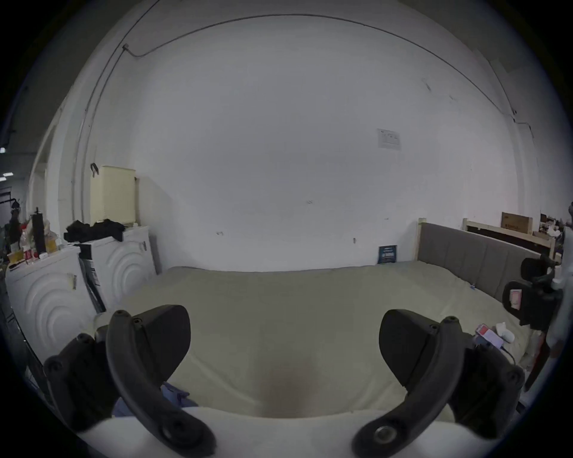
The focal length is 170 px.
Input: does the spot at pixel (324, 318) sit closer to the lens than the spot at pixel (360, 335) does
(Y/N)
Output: N
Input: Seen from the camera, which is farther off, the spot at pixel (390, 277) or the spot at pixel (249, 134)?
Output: The spot at pixel (249, 134)
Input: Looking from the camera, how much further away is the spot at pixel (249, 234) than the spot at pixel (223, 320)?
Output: About 57.5 cm
